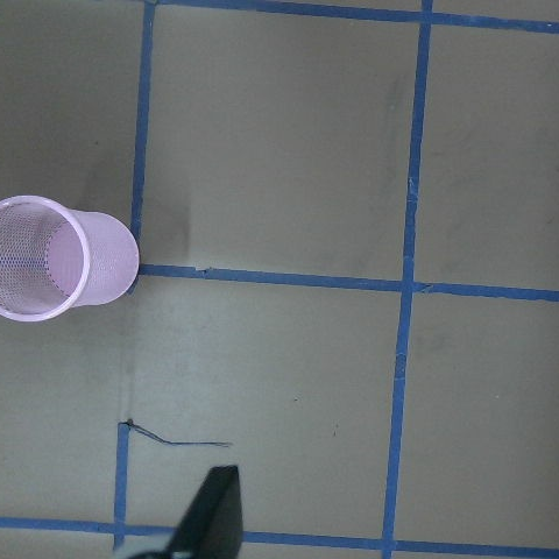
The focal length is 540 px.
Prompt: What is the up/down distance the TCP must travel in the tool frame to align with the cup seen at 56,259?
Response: Up by 0.040 metres.

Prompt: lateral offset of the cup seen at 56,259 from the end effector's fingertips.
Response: Left by 0.281 metres.

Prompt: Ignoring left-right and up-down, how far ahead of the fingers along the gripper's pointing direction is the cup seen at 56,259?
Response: 0.322 metres.

